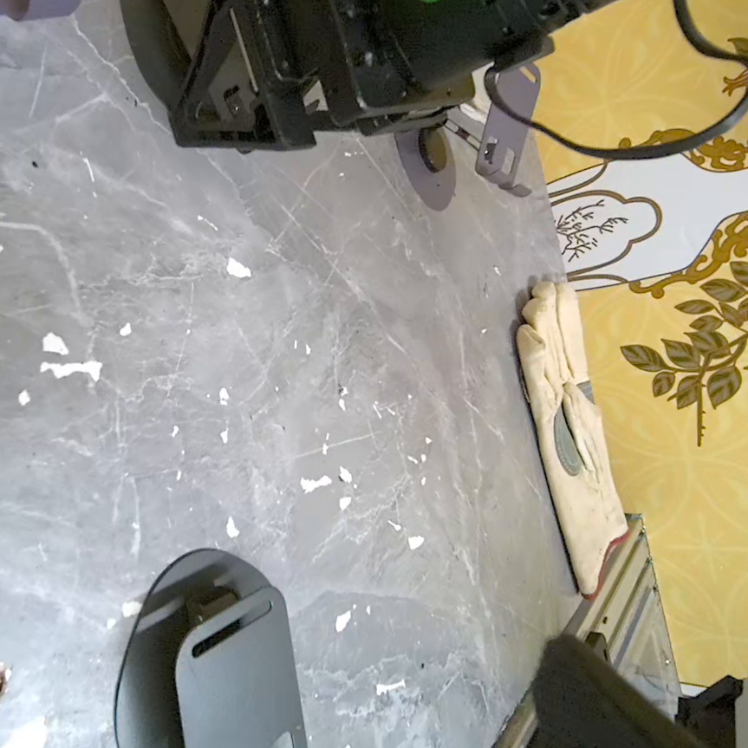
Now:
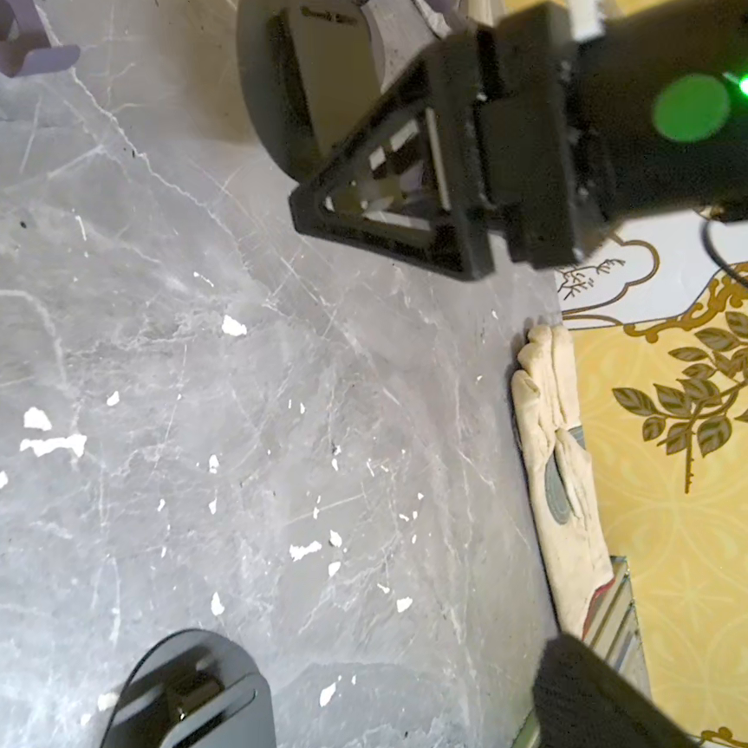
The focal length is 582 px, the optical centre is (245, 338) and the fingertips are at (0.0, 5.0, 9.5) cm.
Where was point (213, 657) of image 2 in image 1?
[230, 575]
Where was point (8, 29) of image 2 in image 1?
out of view
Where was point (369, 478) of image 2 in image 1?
[377, 420]
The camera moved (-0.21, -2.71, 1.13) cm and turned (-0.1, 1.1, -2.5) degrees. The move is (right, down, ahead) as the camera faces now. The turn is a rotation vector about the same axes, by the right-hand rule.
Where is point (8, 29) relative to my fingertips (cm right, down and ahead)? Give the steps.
Match in image 1: out of view, so can't triangulate
Estimated depth ≈ 19.5 cm
Right of the camera ≈ -8.0 cm
Down from the camera ≈ -9.7 cm
From the fingertips = (right, down, depth) - fingertips = (-8.0, -9.7, 19.5) - (0.0, 5.0, 9.5) = (-8.0, -14.7, 10.0) cm
Between the fingers? no
